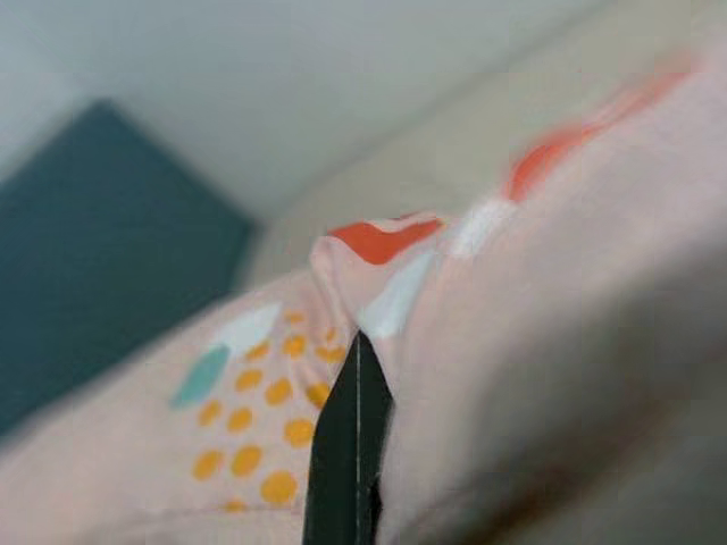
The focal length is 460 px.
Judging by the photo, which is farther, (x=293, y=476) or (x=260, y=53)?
(x=260, y=53)

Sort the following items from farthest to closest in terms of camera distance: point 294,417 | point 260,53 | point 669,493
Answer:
point 260,53 > point 294,417 > point 669,493

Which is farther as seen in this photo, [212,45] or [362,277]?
[212,45]

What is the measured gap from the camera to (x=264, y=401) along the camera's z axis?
0.111 metres

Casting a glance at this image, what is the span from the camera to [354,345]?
7.7 cm

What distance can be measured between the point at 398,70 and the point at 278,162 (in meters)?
0.294

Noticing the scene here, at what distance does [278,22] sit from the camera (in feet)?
2.613

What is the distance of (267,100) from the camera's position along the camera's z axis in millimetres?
864

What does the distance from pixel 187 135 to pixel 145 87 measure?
11.3 cm

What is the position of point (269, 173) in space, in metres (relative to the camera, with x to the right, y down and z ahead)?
(-0.195, -0.194, 0.951)

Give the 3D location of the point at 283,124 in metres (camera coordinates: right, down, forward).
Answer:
(-0.155, -0.275, 0.885)

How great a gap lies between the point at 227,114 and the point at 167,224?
28.5 cm

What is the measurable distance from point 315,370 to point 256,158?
89.2 cm

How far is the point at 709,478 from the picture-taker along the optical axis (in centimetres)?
6.8

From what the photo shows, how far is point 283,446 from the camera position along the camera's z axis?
0.328 ft

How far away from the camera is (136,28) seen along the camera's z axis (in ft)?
2.723

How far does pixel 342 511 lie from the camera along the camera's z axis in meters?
0.062

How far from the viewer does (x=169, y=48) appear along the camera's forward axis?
2.756 feet

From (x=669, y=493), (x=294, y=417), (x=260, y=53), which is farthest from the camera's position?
(x=260, y=53)

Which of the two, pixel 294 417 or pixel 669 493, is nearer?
pixel 669 493

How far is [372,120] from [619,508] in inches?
33.41

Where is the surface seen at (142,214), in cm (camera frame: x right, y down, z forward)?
(-47.7, -11.4, 98.8)
